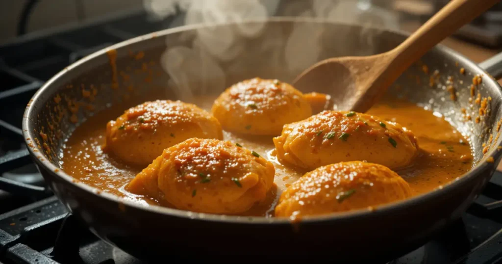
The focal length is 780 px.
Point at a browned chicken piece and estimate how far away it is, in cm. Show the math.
Pixel: (206, 177)
Edge pixels: (135, 177), (272, 177)
Size in the image = 272 - 135 = 137 px
Physical size ~ 8.5 cm
Depth = focal length * physical size / size in the image = 780 * 8.5 / 137 = 48.4 cm
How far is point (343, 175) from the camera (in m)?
0.453
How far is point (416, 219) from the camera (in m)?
0.398
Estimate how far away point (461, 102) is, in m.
0.592
